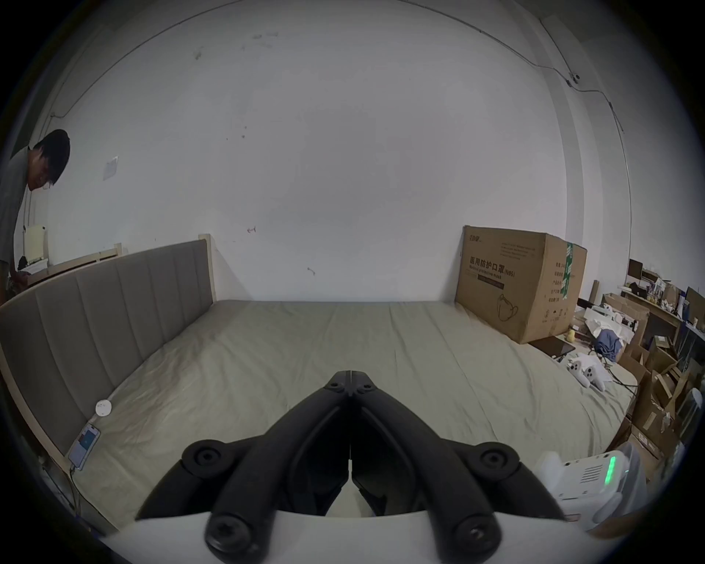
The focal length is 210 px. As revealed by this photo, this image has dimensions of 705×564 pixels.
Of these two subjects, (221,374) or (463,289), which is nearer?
(221,374)

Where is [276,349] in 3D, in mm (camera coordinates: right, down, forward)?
(-259, 226, 656)

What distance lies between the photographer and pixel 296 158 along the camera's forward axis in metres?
0.956

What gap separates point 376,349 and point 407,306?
1.621 ft

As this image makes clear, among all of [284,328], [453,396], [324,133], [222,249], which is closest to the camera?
[453,396]

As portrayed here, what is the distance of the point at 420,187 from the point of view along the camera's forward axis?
1.076 m

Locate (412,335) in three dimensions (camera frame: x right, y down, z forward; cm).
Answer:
(24.2, 21.2, 81.2)

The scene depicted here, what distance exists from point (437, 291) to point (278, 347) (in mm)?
1002

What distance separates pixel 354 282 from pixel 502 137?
1.517 m

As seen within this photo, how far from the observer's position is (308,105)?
0.872 meters

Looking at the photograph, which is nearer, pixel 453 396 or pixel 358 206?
pixel 453 396

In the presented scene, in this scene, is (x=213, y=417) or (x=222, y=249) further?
(x=222, y=249)

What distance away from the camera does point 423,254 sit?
118.6 cm

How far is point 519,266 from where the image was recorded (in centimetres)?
75.4

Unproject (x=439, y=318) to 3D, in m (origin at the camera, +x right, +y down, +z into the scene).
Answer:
(0.437, 0.178, 0.988)

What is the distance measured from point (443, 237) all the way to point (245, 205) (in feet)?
3.778

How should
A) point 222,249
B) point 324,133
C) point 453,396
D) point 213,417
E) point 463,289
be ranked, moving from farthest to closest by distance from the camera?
point 463,289
point 222,249
point 324,133
point 453,396
point 213,417

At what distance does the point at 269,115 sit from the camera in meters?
0.859

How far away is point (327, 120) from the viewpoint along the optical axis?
3.001ft

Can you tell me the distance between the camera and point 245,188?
3.149 feet

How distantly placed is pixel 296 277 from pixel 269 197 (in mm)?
461

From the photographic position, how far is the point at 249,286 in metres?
1.101

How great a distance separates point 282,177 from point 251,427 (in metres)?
1.084
